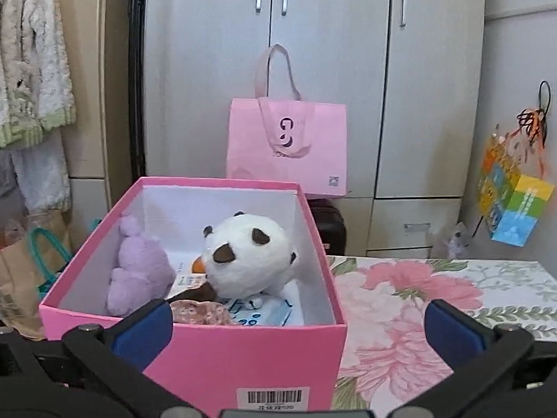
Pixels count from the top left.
[request] In this frame rotated by 180 degrees, is the panda toy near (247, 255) to the left or right of the purple plush?
A. right B. left
[reply] B.
[request] Rotate this picture by 180°. Which side is the purple plush on relative to the panda toy, left or right?
A. right B. left
[reply] A.
